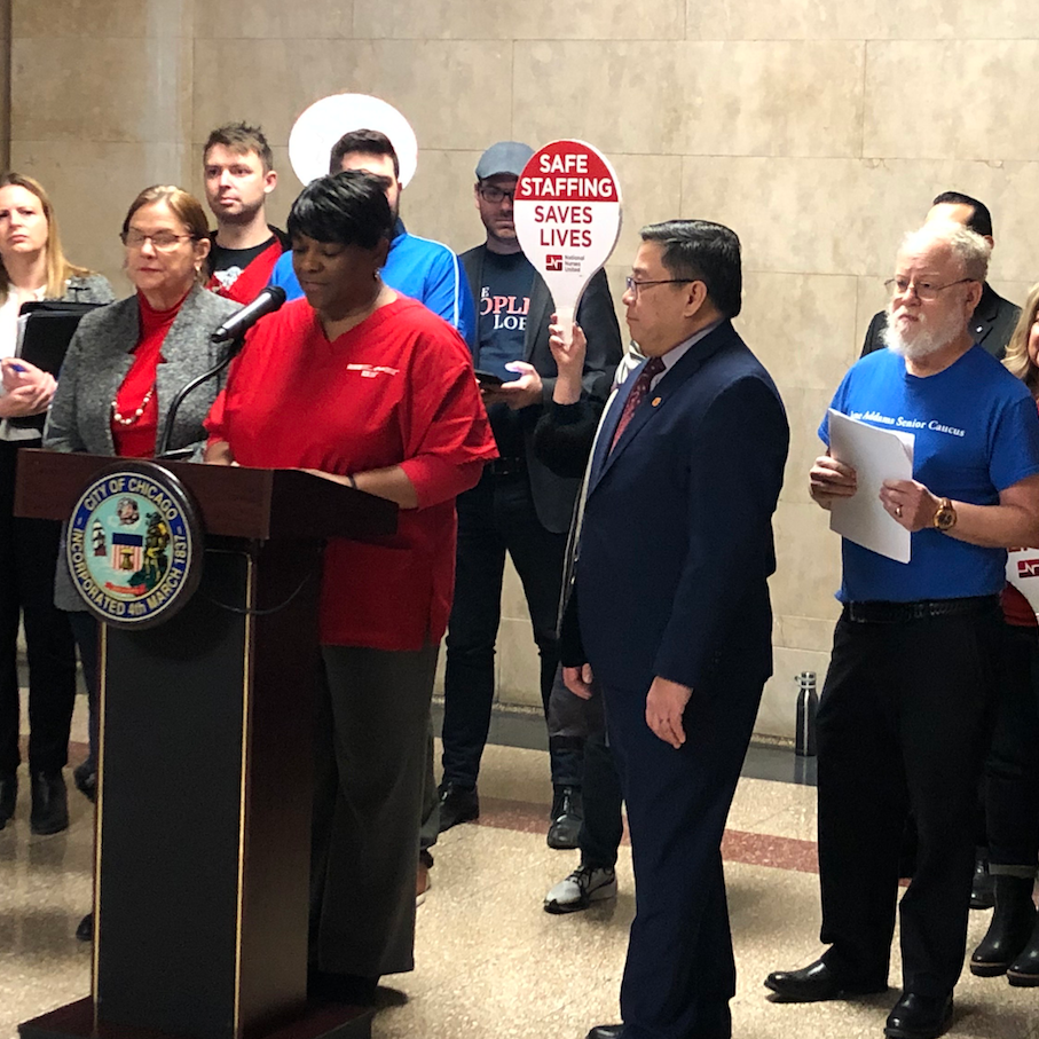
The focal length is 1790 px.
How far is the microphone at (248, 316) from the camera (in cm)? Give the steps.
Opposite edges: (217, 342), (282, 287)
True size across the line of sight: about 16.2 cm
Size in the image = sqrt((282 - 217)^2 + (342 - 287)^2) = 85 px
Distance from the camera = focal length * true size / size in the image = 1790 * 16.2 / 85 = 341.2 cm
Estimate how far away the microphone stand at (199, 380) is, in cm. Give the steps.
Opposite edges: (227, 321), (162, 457)
True size across the line of sight: about 28.7 cm
Size in the image = sqrt((227 - 162)^2 + (457 - 321)^2) = 151 px
Distance from the camera = focal length * true size / size in the image = 1790 * 28.7 / 151 = 340.2 cm
